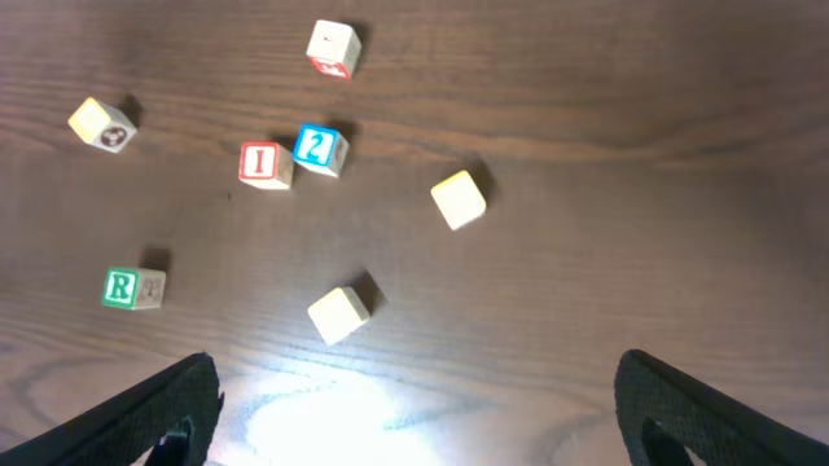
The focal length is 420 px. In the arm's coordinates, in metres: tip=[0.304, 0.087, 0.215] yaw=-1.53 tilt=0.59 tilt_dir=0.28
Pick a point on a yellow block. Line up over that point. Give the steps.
Yellow block: at (91, 118)
Spot straight below the gripper: (457, 321)
Gap right in the image ≈ -0.305 m
Gap up in the image ≈ 0.163 m
Image right, in the arm's axes = (cos(yaw), sin(yaw)) = (cos(-1.53), sin(-1.53)) = (0.041, -0.999)
Image up, in the arm's axes = (-sin(yaw), cos(yaw)) = (0.999, 0.041)
Move = gap right × image right + gap up × image up = -0.305 × (0.041, -0.999) + 0.163 × (0.999, 0.041) = (0.150, 0.311) m
New position = tip + move = (0.304, 0.087) + (0.150, 0.311) = (0.454, 0.398) m
Distance to move = √(0.150² + 0.311²) = 0.345 m
Lined up before moving (within 0.02 m)? 0.345 ≥ 0.02, so no
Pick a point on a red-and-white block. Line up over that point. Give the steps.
Red-and-white block: at (266, 162)
Spot straight below the gripper: (457, 321)
Gap right in the image ≈ -0.144 m
Gap up in the image ≈ 0.118 m
Image right, in the arm's axes = (cos(yaw), sin(yaw)) = (cos(-1.53), sin(-1.53)) = (0.041, -0.999)
Image up, in the arm's axes = (-sin(yaw), cos(yaw)) = (0.999, 0.041)
Move = gap right × image right + gap up × image up = -0.144 × (0.041, -0.999) + 0.118 × (0.999, 0.041) = (0.112, 0.149) m
New position = tip + move = (0.304, 0.087) + (0.112, 0.149) = (0.416, 0.236) m
Distance to move = √(0.112² + 0.149²) = 0.186 m
Lined up before moving (within 0.02 m)? 0.186 ≥ 0.02, so no
